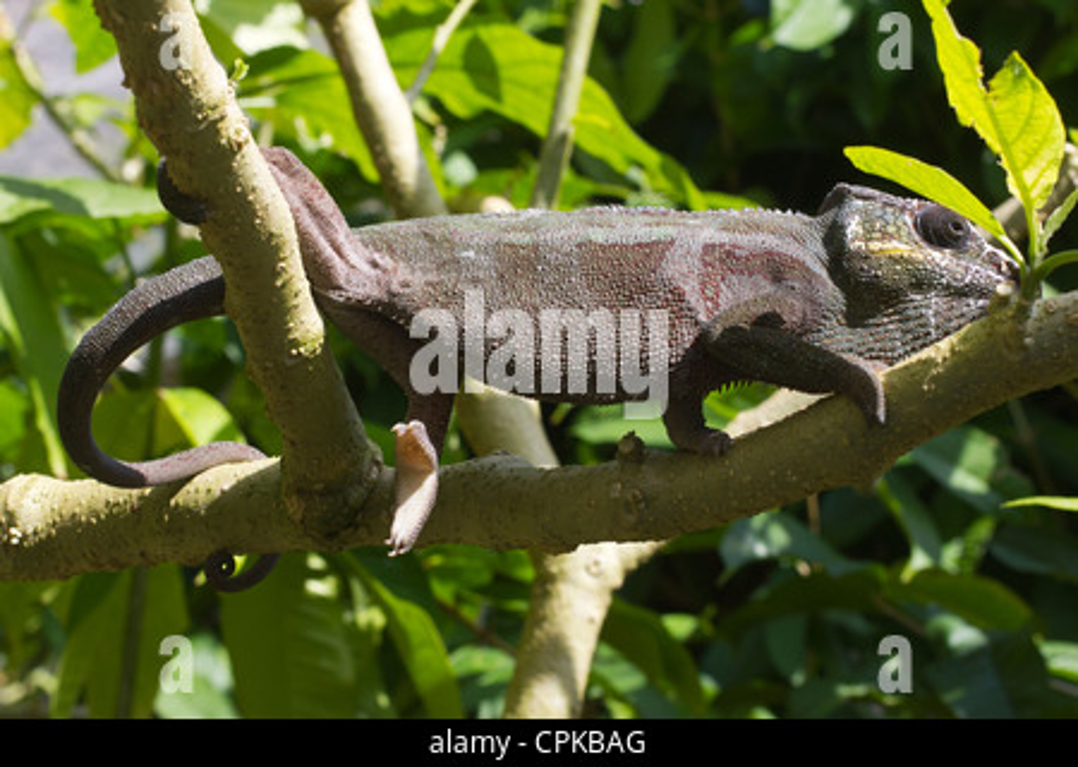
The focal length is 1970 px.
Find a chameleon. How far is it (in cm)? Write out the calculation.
Pixel: (590, 279)
Endpoints: (73, 358), (1014, 279)
Size in pixels = sqrt((1014 - 73)**2 + (358 - 279)**2) = 944 px
Actual size ~ 20.5 cm
Depth = focal length * actual size / size in pixels = 1970 * 20.5 / 944 = 42.8 cm
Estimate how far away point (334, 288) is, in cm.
41.9
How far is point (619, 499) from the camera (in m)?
0.394
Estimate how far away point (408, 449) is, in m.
0.402
